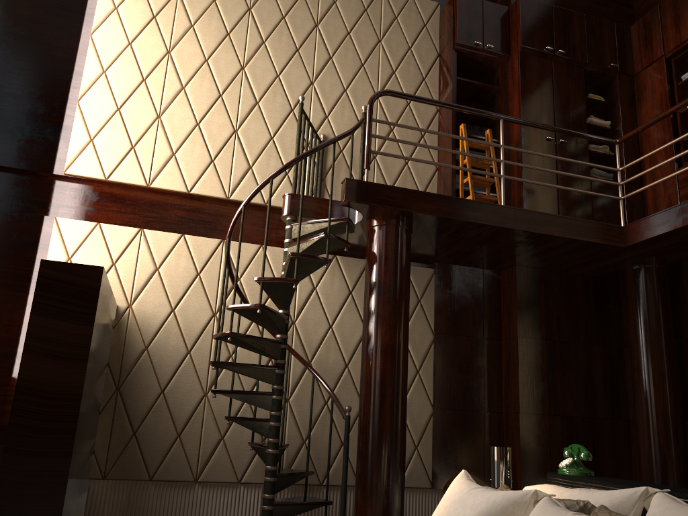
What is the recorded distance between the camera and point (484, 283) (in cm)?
520

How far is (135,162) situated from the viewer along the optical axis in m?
4.55

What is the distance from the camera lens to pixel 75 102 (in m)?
4.56

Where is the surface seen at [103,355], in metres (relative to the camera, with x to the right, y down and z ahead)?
(-1.51, 0.61, 3.75)

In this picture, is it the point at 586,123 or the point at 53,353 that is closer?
the point at 53,353

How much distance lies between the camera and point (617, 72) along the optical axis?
5674 millimetres

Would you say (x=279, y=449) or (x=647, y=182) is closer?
(x=279, y=449)

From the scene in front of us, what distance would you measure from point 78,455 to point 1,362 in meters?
1.28

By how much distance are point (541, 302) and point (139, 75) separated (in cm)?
378

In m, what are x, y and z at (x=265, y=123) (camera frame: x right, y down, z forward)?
(-0.65, -1.12, 4.97)

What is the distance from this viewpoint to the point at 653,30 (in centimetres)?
553

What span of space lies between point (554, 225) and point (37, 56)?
161 inches

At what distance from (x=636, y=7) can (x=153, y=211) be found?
5.36m

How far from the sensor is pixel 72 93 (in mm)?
4570

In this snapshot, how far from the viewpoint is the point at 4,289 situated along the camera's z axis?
4.10 metres

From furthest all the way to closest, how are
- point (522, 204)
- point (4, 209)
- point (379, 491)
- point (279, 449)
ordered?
1. point (522, 204)
2. point (4, 209)
3. point (279, 449)
4. point (379, 491)

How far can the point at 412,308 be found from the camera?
495cm

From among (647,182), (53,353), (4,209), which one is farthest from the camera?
(647,182)

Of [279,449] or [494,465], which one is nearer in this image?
[494,465]

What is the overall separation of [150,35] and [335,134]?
1.70m

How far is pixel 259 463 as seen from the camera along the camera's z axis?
4292mm

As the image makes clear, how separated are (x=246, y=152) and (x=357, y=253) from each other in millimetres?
1233

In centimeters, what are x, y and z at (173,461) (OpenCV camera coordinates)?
(-118, 141, 413)
